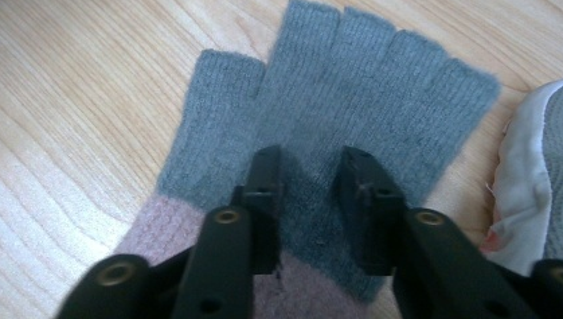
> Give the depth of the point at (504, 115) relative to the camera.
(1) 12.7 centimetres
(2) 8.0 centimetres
1
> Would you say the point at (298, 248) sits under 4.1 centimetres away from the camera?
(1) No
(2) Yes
1
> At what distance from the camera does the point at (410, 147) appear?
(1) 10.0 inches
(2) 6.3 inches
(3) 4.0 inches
3
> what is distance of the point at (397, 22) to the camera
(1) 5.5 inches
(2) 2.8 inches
1
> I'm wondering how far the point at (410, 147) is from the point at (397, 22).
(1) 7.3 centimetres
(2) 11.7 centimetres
1
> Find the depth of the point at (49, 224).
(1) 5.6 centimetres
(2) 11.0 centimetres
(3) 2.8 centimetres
2
